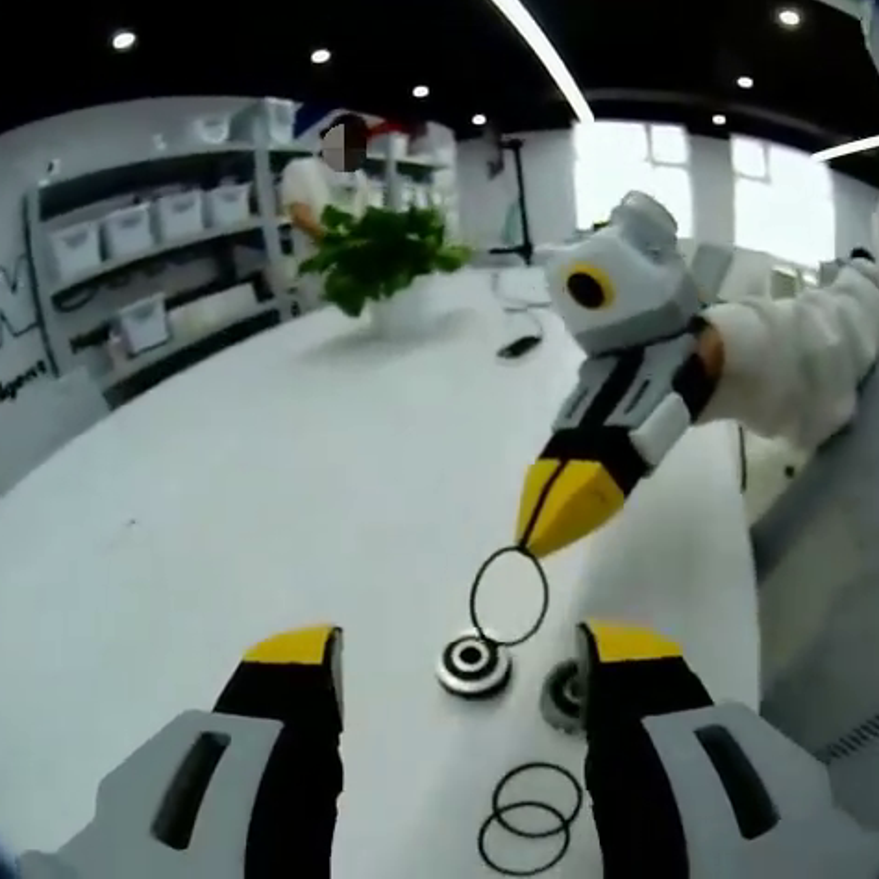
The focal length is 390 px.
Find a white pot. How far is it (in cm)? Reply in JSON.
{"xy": [406, 313], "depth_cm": 79.0}
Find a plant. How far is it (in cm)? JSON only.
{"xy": [369, 258], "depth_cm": 68.3}
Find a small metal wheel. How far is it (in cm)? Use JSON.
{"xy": [472, 665], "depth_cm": 19.1}
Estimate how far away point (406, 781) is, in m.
0.146
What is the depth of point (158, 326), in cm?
169.1
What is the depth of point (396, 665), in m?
0.210
